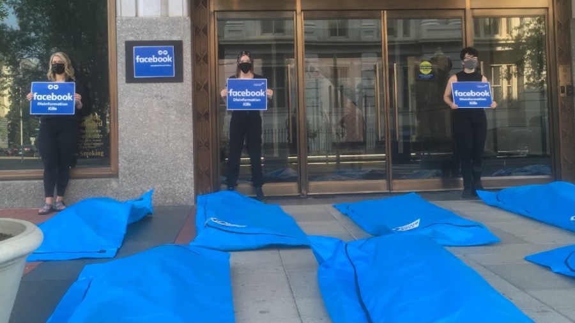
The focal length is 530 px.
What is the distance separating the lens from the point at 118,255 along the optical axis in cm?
423

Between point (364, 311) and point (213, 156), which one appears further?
point (213, 156)

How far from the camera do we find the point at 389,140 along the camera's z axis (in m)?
7.74

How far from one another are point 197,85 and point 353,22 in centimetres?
244

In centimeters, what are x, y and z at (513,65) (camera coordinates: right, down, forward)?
(340, -144, 796)

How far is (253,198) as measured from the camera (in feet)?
24.0

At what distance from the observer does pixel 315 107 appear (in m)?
7.71

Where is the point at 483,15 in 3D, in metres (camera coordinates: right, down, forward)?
(2.87, -2.14, 7.74)

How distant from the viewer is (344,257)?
344 centimetres

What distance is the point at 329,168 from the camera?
7730 millimetres

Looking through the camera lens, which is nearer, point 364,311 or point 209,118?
point 364,311

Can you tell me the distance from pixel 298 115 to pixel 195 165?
5.32 ft

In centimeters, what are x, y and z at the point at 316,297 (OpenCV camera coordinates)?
(18, 82, 321)

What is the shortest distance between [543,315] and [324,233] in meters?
2.37

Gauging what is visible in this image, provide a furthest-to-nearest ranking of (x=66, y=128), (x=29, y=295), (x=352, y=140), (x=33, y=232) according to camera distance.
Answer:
(x=352, y=140) > (x=66, y=128) > (x=29, y=295) > (x=33, y=232)

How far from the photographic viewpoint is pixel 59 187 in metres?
6.52

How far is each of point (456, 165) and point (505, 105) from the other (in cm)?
119

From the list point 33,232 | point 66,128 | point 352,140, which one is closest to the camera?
point 33,232

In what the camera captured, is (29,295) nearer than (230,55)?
Yes

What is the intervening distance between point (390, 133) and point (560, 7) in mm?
3048

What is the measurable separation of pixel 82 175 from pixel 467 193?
5022mm

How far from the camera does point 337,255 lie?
3.49m

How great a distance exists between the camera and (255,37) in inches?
299
